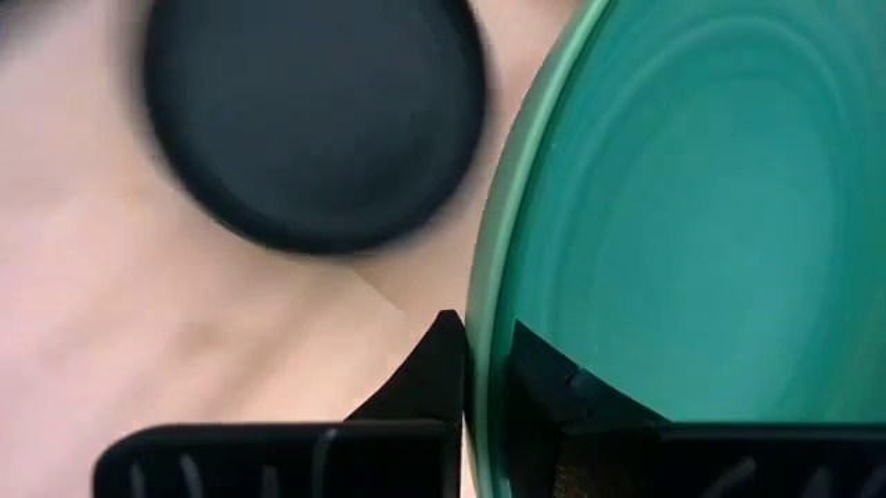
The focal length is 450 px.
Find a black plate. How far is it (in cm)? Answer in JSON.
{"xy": [314, 96], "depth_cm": 25.4}
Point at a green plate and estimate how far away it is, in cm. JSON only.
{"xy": [681, 249], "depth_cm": 15.1}
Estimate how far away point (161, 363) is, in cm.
23.9
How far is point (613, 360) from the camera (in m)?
0.14
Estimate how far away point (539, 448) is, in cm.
7.0
